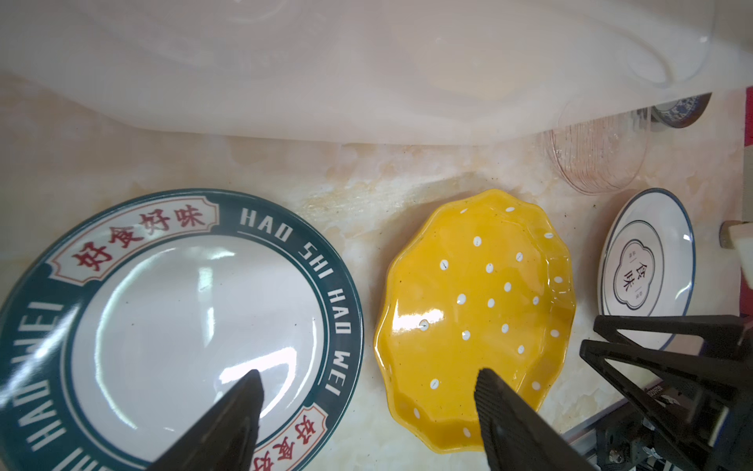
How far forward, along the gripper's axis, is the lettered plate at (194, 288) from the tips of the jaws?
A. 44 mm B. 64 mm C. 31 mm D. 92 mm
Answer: B.
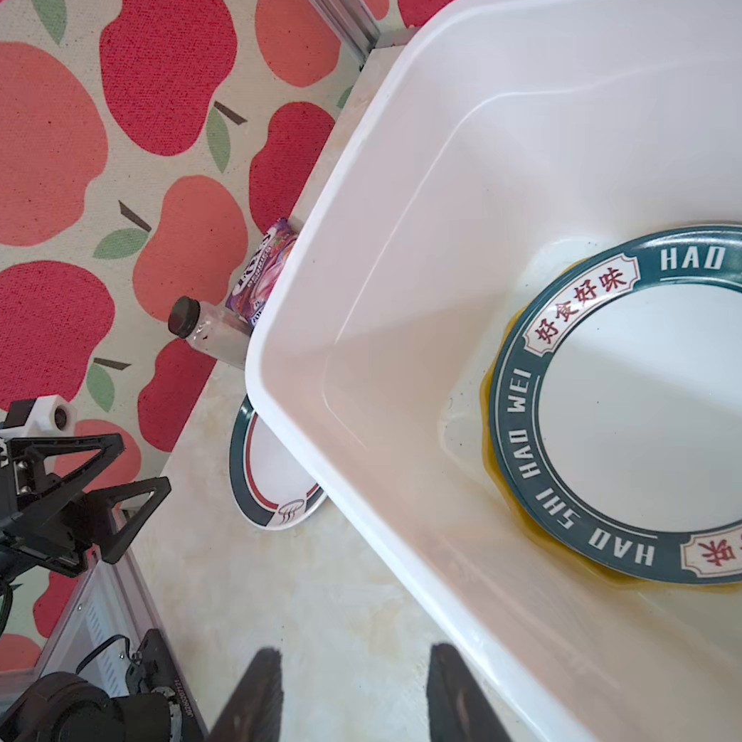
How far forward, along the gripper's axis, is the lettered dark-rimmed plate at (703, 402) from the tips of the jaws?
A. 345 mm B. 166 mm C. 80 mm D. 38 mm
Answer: B.
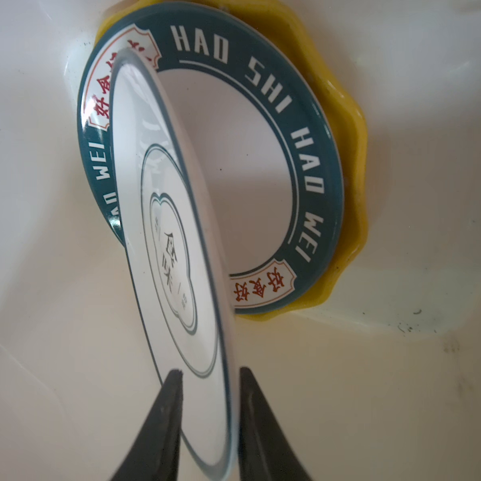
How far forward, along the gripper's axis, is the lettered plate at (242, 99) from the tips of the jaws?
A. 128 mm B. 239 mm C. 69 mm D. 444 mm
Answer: C.
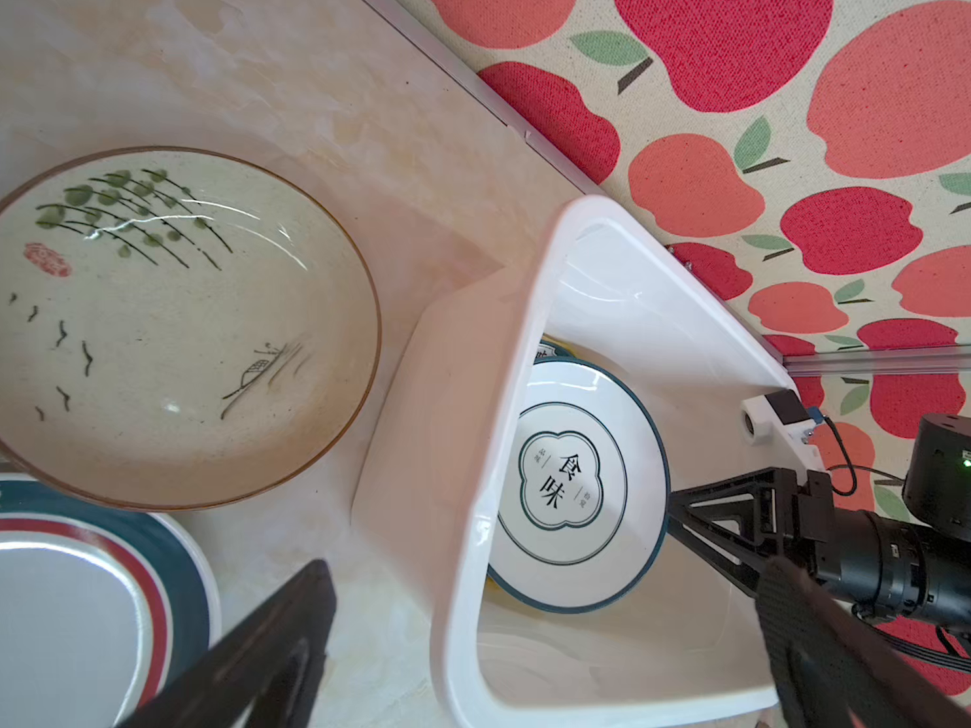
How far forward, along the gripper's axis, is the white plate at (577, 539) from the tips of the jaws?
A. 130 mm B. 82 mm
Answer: A.
